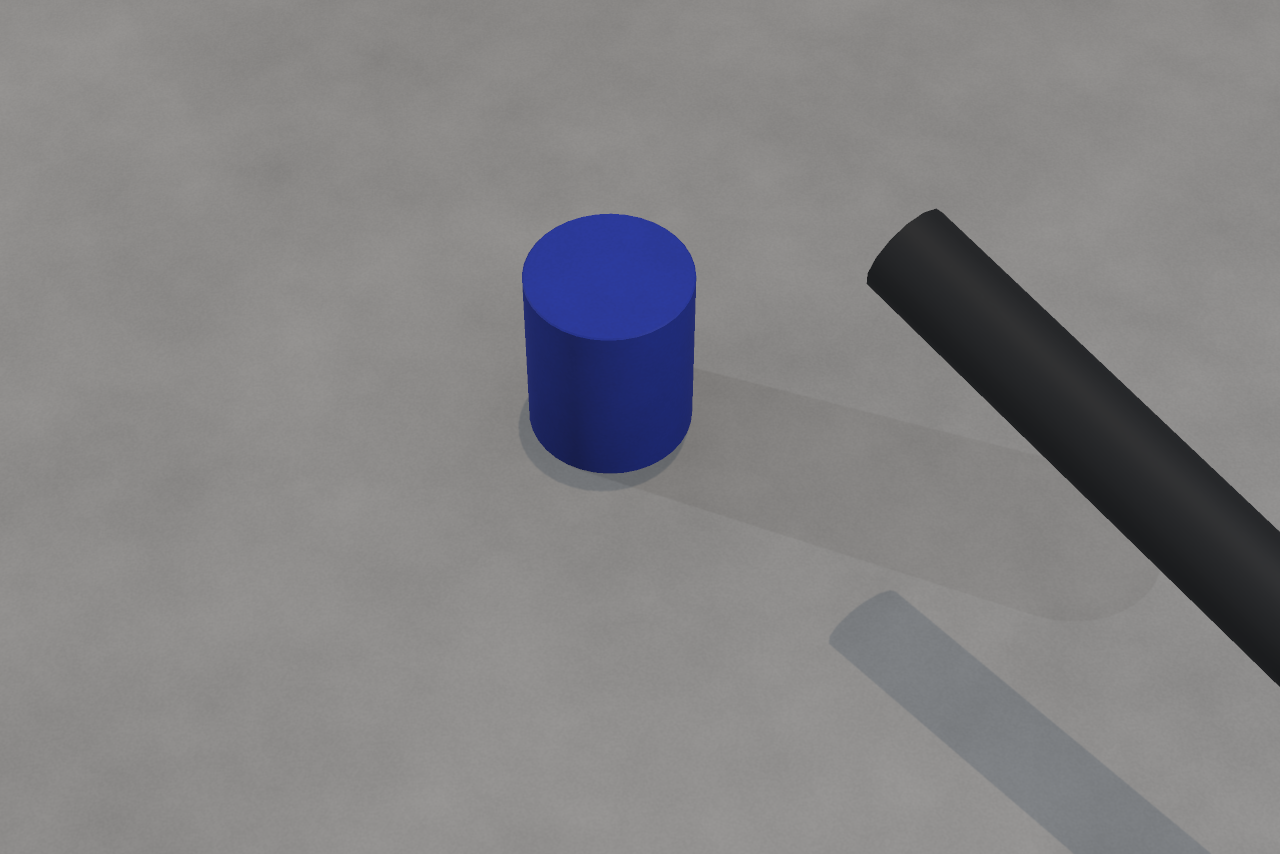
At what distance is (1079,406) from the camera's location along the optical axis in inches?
17.97

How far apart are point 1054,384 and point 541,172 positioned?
24.1cm

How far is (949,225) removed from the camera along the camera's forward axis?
1.564 ft

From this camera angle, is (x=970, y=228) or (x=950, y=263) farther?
(x=970, y=228)

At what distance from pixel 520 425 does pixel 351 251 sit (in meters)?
0.08

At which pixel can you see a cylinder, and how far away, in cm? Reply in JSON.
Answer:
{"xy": [609, 342], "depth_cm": 55.2}

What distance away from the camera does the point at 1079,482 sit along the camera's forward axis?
0.46 meters

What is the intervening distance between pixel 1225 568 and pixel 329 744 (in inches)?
8.47

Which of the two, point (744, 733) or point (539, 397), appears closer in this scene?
point (744, 733)

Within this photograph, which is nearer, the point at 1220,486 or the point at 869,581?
the point at 1220,486

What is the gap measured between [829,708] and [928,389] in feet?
0.34

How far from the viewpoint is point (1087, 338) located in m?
0.62

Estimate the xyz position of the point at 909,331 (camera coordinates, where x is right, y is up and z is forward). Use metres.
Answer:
(0.073, 0.026, 0.624)

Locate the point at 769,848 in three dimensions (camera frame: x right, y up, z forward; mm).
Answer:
(30, -96, 522)

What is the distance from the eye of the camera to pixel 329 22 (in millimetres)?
705

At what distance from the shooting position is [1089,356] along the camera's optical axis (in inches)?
18.26

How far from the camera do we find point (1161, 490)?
449 millimetres

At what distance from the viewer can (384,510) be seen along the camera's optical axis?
0.58 meters
